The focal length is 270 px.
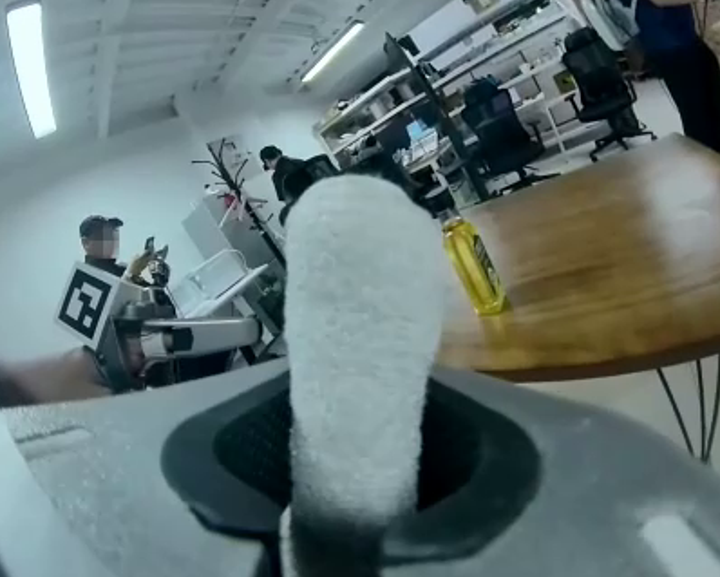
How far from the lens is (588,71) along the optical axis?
1525 mm

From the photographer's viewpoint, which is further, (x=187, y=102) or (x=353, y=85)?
(x=353, y=85)

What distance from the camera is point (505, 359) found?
0.34 metres

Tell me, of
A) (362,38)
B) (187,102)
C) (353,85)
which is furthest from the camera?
(353,85)

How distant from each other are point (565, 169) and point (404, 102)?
2392mm

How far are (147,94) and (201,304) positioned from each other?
2.43 metres

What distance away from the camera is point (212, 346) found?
219mm

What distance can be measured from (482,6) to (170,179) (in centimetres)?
399.2

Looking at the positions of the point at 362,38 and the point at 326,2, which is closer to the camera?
the point at 326,2

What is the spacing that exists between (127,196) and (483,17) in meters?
4.35

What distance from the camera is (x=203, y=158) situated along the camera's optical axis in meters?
2.61

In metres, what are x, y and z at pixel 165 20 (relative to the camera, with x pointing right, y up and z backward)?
(-1.623, 2.040, -1.232)

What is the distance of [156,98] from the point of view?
2.18 meters

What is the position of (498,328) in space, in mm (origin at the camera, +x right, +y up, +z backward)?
(201, -64, -386)

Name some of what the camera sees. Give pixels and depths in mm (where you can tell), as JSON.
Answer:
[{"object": "white cloth", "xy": [355, 335]}, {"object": "bottle", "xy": [473, 264], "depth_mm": 372}]

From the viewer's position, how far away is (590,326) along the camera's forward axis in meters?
0.29

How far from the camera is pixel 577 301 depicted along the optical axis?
32.3 cm

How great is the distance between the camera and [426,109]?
2.85m
